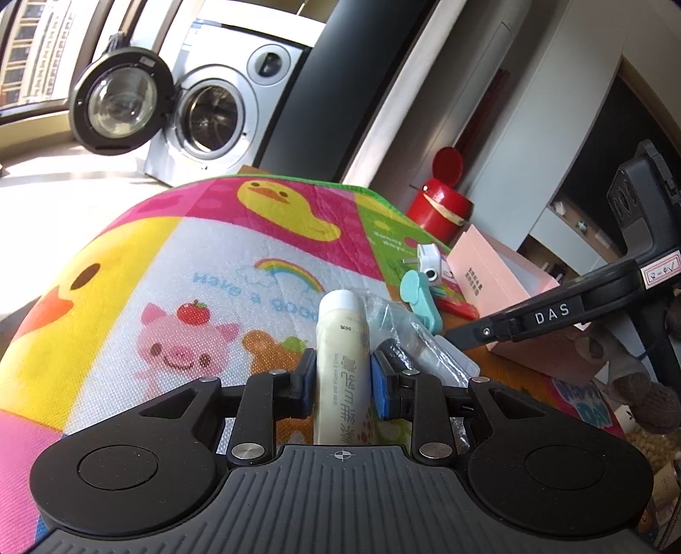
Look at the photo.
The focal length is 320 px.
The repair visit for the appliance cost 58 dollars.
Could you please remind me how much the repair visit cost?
58 dollars

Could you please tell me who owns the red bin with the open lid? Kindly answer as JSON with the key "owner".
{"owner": "cannot tell from the photo"}

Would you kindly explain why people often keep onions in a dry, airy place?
A dry, airy place helps keep onions from sprouting or going mouldy.

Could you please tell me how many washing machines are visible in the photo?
There is one washing machine visible.

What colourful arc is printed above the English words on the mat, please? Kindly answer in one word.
Rainbow

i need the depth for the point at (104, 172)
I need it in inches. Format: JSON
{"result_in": 47.9}

